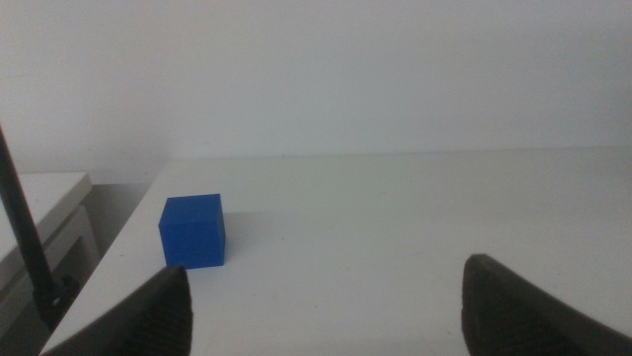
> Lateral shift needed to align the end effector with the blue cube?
11.4 cm to the left
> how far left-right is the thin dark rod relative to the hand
27.8 cm to the left
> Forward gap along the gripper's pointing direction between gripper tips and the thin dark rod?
27.6 cm
